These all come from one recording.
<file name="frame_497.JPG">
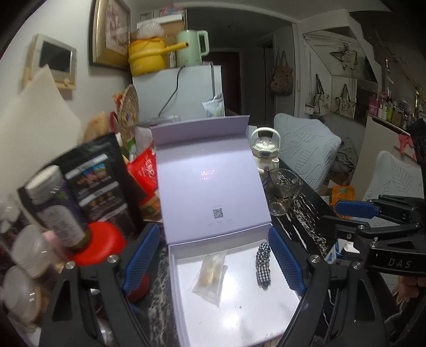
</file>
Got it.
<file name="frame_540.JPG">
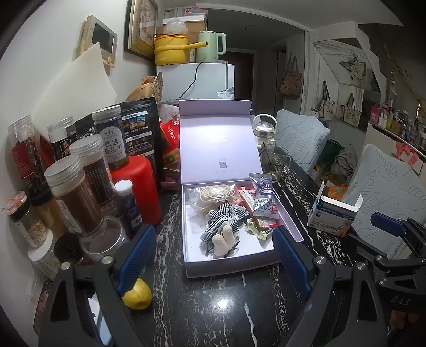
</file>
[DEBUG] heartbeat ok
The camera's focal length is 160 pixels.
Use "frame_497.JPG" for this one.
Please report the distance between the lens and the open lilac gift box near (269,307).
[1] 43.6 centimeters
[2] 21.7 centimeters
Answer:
[2]
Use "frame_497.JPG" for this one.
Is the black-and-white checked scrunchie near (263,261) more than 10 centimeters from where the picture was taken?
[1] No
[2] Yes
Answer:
[2]
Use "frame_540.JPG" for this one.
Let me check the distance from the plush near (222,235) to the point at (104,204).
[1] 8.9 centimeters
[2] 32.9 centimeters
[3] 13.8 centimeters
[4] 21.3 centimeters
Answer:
[4]
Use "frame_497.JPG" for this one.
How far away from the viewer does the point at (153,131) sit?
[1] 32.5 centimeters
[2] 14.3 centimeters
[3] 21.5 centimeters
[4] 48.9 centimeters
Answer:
[1]
